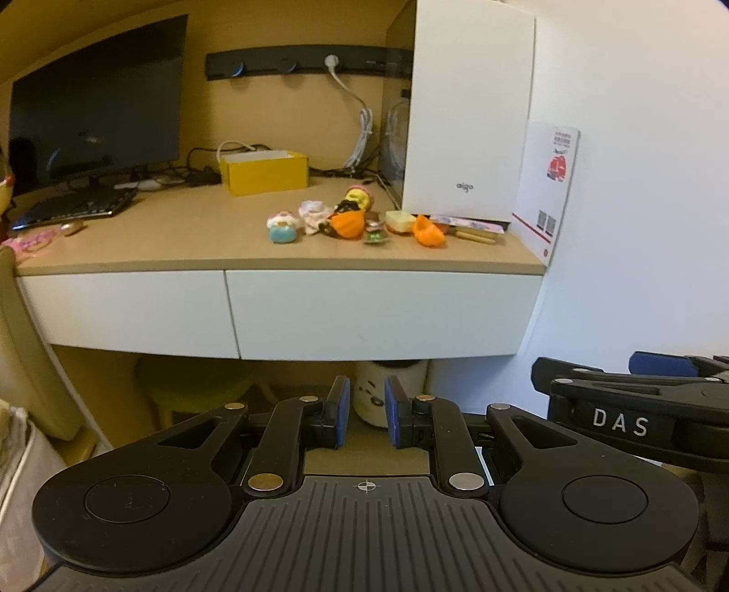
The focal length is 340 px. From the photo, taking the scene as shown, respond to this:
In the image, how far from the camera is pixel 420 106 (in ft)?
1.424

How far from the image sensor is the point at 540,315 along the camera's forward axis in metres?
0.483

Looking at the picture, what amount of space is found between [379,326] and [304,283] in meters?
0.122

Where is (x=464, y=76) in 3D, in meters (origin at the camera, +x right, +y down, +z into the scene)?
(0.147, -0.349, 0.408)

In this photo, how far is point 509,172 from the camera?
492 mm

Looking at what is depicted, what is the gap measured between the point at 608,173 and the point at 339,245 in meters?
0.366

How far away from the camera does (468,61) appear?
393mm

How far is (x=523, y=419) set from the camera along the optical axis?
0.279 ft

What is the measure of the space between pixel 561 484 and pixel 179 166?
3.322 feet

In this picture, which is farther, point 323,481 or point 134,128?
point 134,128

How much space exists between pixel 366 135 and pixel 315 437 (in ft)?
2.706

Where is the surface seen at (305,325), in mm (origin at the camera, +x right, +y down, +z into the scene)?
(-83, 21, 460)

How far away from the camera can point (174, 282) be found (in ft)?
1.338

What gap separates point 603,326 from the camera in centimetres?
35.6

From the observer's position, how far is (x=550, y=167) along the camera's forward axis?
415mm

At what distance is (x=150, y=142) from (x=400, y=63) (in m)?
0.609

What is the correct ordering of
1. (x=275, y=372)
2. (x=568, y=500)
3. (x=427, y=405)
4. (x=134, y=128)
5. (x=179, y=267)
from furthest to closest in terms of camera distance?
(x=275, y=372)
(x=134, y=128)
(x=179, y=267)
(x=427, y=405)
(x=568, y=500)

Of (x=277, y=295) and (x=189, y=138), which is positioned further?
(x=189, y=138)

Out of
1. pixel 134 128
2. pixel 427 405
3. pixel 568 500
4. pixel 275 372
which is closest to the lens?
pixel 568 500

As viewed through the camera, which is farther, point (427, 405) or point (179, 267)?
point (179, 267)

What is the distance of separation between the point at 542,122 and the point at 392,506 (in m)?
0.549

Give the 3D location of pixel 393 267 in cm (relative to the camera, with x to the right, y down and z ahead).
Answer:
(3.4, -5.4, 42.8)

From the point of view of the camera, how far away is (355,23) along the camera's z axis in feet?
2.044
